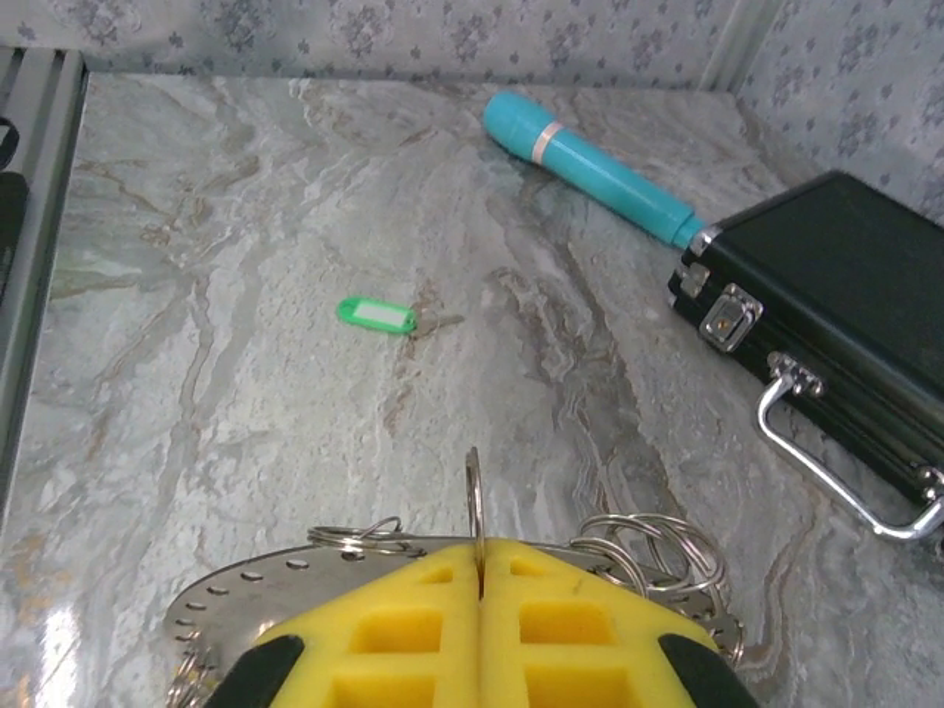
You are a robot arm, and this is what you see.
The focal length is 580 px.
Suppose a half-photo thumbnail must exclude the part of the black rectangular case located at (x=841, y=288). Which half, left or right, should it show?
Left
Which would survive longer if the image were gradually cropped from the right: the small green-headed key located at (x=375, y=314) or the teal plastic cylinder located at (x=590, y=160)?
The small green-headed key
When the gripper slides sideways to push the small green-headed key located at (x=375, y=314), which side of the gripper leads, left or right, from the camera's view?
Left
